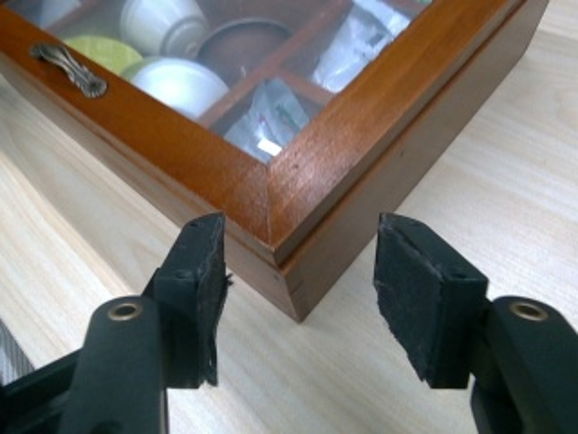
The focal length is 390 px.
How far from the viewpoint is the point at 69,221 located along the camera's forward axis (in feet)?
0.654

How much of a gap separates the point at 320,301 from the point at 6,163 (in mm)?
208

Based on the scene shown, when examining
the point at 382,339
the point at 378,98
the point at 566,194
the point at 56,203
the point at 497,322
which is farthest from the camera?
the point at 56,203

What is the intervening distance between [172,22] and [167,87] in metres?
0.074

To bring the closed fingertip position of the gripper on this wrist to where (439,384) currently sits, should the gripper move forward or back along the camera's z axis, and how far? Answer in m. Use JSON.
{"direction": "back", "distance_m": 0.035}

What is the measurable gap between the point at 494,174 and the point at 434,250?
126 millimetres

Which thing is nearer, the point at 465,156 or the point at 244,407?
the point at 244,407

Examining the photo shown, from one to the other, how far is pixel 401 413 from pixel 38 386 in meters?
0.118

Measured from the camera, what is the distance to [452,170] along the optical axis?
0.615 feet

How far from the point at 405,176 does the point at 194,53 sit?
11.0 cm

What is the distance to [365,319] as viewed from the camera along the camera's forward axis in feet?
0.512

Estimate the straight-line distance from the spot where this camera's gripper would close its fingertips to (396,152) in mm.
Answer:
49

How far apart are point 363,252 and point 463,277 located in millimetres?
100

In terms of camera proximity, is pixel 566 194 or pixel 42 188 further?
pixel 42 188

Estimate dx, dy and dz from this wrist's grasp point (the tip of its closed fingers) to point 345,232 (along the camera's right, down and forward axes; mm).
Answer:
(17, -1, 24)

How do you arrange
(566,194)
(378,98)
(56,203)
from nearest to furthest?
(378,98)
(566,194)
(56,203)

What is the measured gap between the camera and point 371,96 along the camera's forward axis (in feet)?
0.429

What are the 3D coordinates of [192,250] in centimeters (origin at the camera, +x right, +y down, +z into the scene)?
(-1.9, 0.7, 7.8)

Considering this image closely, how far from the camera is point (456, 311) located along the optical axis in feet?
0.235

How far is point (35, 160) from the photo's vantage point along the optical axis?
0.227 m

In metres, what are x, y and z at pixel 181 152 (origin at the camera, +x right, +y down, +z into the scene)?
(-0.036, -0.021, 0.128)

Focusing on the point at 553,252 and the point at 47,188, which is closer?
the point at 553,252

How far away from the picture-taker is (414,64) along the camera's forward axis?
136 mm

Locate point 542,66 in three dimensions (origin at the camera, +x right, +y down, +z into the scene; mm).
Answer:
(134, -80, 215)

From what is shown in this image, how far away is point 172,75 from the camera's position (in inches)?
6.57

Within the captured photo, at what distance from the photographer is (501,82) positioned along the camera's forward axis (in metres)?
0.212

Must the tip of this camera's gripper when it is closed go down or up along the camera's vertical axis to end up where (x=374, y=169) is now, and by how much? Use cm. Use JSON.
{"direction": "up", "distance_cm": 2.2}
